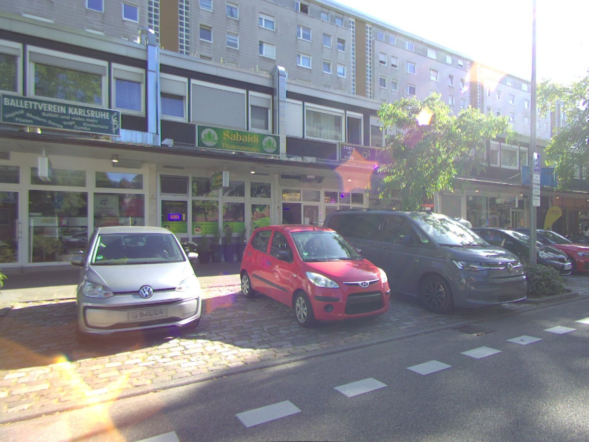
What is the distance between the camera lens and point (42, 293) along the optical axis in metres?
7.57

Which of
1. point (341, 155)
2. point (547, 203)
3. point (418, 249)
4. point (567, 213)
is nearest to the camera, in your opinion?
point (418, 249)

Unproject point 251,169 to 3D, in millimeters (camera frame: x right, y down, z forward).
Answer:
(-1581, -1837, 13580)

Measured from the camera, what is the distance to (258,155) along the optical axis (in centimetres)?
1455

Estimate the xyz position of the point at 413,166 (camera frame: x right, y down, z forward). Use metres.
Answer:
(3.72, -1.62, 11.16)

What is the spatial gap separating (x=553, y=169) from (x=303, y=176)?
1257 cm

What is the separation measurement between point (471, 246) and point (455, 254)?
1.77 ft

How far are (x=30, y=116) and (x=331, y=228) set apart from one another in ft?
26.8

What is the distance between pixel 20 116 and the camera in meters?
9.29

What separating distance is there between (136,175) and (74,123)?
135 inches

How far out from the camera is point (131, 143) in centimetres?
1027

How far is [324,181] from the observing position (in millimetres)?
16139

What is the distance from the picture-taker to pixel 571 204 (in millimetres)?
26877

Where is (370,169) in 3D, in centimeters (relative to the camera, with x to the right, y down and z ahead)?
(310, -200, 1468)

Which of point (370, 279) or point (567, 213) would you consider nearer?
point (370, 279)

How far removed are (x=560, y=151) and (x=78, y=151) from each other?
2070cm

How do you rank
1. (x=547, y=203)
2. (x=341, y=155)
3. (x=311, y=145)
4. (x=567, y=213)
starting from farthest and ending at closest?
1. (x=567, y=213)
2. (x=547, y=203)
3. (x=311, y=145)
4. (x=341, y=155)

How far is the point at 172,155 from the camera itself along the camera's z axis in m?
11.7

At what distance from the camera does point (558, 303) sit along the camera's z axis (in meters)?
7.27

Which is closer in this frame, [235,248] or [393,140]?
[393,140]

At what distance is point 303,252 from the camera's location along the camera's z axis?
627cm

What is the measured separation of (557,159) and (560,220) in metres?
11.8
